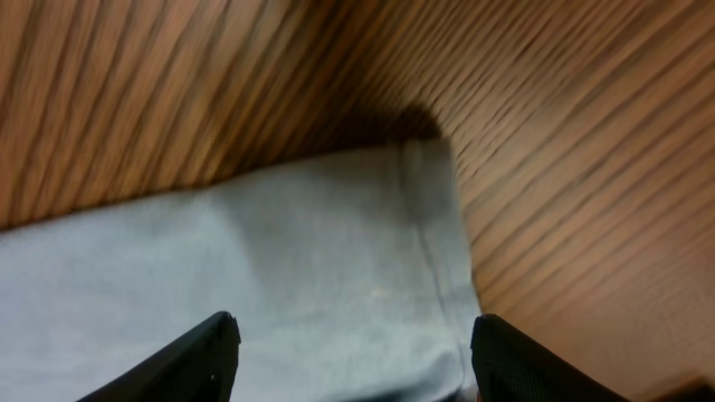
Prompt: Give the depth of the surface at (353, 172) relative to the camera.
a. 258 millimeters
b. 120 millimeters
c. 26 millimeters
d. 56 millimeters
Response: b. 120 millimeters

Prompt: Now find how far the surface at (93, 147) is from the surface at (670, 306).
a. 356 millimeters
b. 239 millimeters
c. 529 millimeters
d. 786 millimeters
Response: b. 239 millimeters

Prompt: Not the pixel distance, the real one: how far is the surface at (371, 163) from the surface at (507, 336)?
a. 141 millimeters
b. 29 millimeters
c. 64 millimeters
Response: c. 64 millimeters

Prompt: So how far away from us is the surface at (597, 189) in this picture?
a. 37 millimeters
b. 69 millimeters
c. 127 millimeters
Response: c. 127 millimeters

